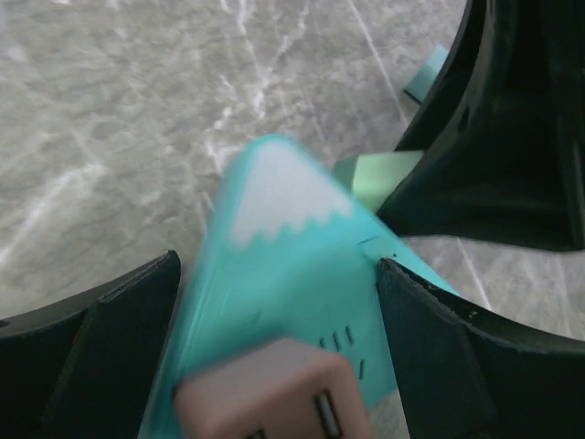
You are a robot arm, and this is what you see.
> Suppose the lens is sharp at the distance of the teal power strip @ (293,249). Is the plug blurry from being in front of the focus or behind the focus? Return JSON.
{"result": "in front of the focus"}
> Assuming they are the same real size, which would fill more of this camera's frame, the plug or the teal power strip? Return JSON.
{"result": "the plug"}
